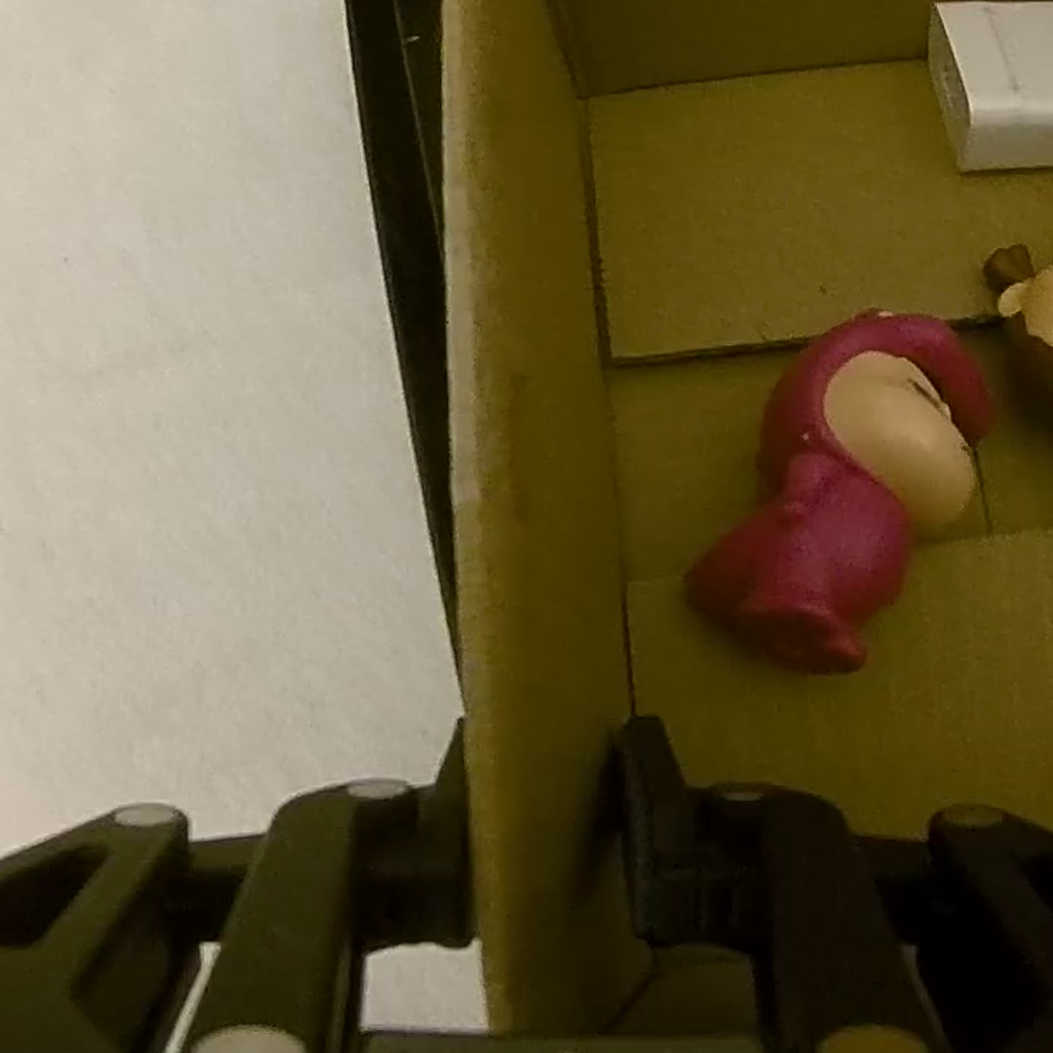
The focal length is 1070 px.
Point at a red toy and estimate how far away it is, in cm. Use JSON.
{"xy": [874, 419], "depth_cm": 15.3}
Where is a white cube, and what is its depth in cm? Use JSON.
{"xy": [1033, 82], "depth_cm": 18.1}
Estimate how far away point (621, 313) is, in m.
0.200
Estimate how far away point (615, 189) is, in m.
0.207
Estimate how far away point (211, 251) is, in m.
0.245
